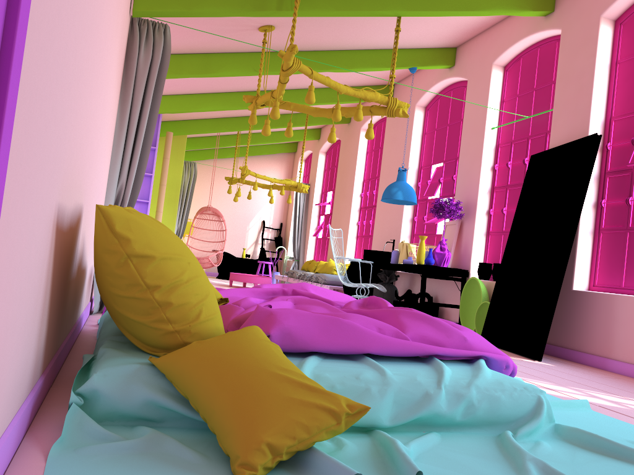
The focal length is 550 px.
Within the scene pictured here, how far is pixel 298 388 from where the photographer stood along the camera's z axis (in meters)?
1.77

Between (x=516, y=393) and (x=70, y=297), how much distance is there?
223cm

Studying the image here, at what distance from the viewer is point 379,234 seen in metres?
9.94

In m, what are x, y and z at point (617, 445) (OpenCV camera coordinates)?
(1.23, 0.83, 2.25)

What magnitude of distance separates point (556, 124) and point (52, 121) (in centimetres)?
568

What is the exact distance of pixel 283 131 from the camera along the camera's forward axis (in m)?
13.6

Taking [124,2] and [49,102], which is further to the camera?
[124,2]

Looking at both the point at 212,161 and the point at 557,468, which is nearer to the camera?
the point at 557,468

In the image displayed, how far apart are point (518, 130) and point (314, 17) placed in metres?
2.92

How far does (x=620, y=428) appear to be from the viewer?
2.76m

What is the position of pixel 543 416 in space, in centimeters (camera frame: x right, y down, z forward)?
(100, 76, 242)

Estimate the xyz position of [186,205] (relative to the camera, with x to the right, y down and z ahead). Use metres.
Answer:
(-3.13, -0.91, 13.12)

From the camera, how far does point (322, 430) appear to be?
1715mm

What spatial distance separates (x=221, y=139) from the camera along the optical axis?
13125mm

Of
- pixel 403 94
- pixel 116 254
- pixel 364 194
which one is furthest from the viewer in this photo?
pixel 364 194

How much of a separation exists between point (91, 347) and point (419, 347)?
1929 mm

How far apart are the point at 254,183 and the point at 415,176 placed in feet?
12.9

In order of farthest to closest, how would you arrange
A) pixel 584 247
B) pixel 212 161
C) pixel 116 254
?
pixel 212 161, pixel 584 247, pixel 116 254

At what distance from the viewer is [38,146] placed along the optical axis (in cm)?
137

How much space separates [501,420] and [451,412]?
10.8 inches

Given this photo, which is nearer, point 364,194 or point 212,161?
point 364,194

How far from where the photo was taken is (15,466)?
1481mm

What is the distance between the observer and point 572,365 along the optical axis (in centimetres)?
511
